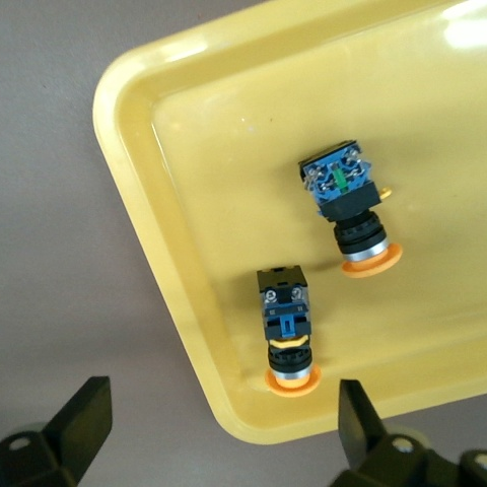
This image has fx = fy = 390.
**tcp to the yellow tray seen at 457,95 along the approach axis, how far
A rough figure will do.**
83 millimetres

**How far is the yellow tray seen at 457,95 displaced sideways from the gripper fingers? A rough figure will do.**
131 millimetres right

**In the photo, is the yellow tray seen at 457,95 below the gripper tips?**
no

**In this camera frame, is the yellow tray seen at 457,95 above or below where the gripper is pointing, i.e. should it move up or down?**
up

